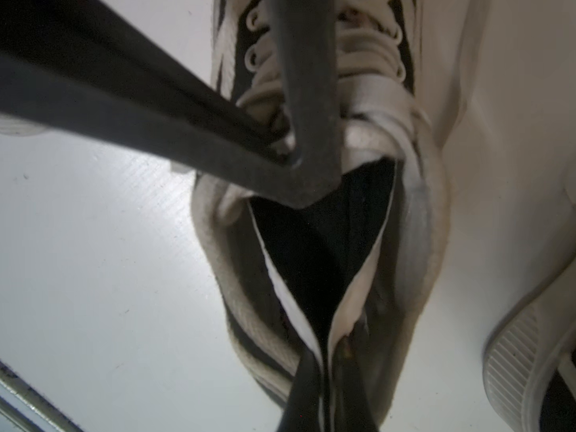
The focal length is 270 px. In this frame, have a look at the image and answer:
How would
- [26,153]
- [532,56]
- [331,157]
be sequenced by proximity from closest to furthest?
1. [331,157]
2. [532,56]
3. [26,153]

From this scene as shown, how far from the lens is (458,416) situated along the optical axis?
0.647 ft

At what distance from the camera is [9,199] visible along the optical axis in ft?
0.564

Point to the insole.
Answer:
(297, 254)

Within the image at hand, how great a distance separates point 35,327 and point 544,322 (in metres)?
0.319

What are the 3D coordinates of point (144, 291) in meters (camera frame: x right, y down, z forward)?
(-0.089, 0.044, 0.182)

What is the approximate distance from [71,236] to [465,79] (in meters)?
0.249

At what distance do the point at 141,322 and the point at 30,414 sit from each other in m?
0.100

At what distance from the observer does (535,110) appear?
144 millimetres

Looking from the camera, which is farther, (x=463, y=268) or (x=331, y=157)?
(x=463, y=268)

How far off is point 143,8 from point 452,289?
9.43 inches

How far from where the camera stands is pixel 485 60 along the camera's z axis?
0.459ft

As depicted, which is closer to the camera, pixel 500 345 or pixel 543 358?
pixel 543 358

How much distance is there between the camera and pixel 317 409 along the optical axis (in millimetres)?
68

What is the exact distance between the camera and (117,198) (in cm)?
16.9

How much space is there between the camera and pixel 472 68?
0.463ft

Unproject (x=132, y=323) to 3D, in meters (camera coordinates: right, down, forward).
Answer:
(-0.099, 0.065, 0.188)

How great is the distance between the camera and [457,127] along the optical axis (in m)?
0.149
